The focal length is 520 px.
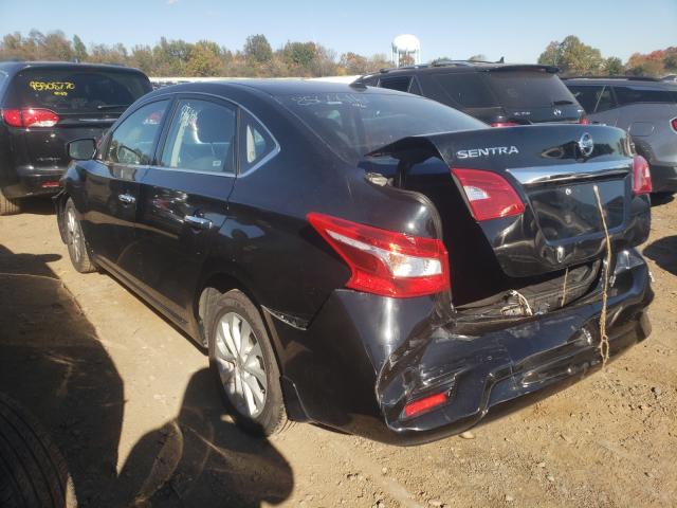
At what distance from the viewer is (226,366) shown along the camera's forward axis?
8.73 feet

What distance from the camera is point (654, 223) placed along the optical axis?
6.19 m

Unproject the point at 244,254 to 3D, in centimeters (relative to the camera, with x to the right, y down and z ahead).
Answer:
(-42, 0, 231)

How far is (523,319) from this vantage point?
215cm

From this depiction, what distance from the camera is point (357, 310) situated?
1.86 metres

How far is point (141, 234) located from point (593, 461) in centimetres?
275

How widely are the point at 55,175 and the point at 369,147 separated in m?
5.22

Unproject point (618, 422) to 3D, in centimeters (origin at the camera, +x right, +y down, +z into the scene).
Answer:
(142, 85, 263)

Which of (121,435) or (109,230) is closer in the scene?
(121,435)

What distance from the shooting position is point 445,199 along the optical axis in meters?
2.28

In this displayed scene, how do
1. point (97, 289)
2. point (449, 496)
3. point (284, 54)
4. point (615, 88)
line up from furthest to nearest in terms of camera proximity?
point (284, 54), point (615, 88), point (97, 289), point (449, 496)

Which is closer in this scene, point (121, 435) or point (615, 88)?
point (121, 435)

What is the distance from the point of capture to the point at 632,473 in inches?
89.8

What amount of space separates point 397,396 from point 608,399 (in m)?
1.61

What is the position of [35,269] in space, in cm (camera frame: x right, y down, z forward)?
(-287, 15, 492)

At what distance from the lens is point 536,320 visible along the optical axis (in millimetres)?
2168

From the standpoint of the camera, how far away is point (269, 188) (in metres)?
2.26

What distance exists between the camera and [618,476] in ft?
7.43

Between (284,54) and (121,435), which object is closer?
(121,435)

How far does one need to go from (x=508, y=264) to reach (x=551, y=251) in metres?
0.20

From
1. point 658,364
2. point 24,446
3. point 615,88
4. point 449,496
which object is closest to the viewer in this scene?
point 24,446

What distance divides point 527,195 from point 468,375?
0.71m

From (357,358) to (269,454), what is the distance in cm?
91
